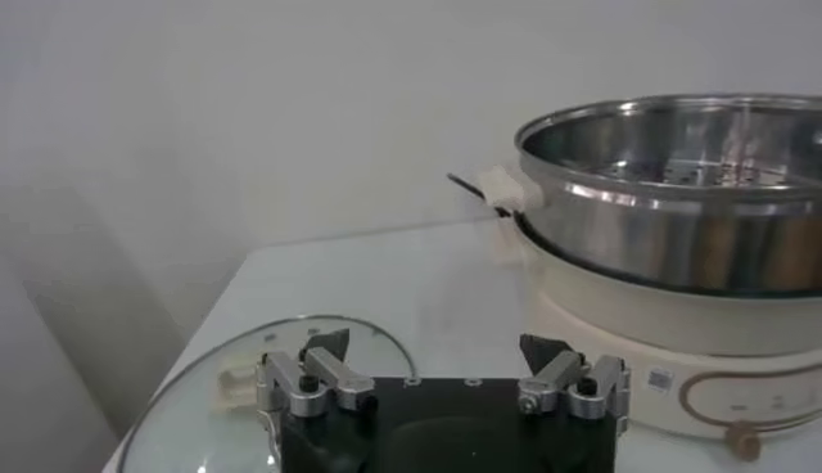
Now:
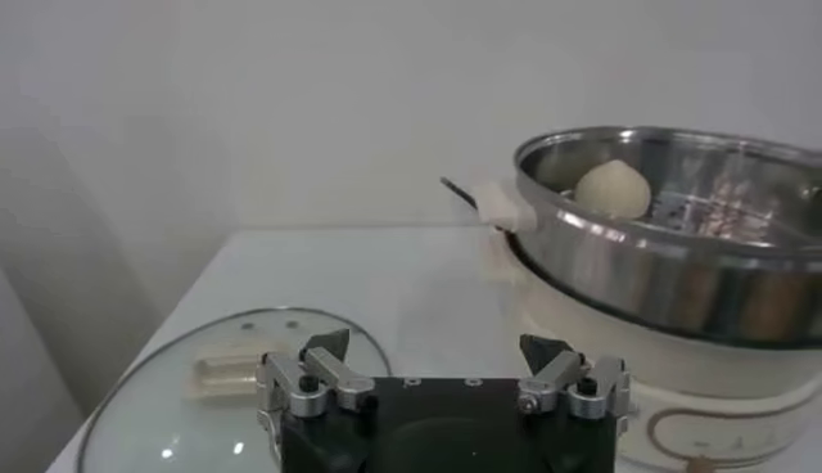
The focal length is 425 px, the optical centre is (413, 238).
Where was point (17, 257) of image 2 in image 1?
[44, 295]
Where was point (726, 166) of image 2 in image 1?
[733, 126]
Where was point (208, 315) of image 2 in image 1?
[230, 331]
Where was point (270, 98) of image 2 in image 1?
[270, 113]
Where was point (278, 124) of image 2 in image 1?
[280, 138]
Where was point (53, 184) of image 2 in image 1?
[71, 220]
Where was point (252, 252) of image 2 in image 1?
[267, 267]
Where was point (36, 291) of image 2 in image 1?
[65, 326]
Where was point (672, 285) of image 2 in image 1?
[689, 243]
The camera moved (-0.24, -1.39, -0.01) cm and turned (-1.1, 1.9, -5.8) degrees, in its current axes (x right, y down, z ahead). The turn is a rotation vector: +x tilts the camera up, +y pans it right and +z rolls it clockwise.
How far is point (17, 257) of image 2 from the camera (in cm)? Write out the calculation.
Same point in image 1: (44, 295)
Lens distortion: small
Corrected for the turn = (44, 295) rotated by (1.1, -1.9, 5.8) degrees = (16, 249)
Disparity in y = 249 - 257 = -8 px, too small to triangulate
Estimated depth ≈ 75.9 cm
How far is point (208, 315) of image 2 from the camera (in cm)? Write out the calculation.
Same point in image 1: (230, 331)
Lens distortion: small
Corrected for the turn = (230, 331) rotated by (1.1, -1.9, 5.8) degrees = (206, 304)
Disparity in y = 304 - 315 = -11 px
Pixels from centre = 304 - 238 = 66 px
Depth = (focal length · move down - pixels from centre · move ahead) / disparity = (425 · (-1.39) - 66 · (-0.01)) / (-11) = (-590.75 - (-0.66)) / (-11) = -590.09 / (-11) = 53.6 cm
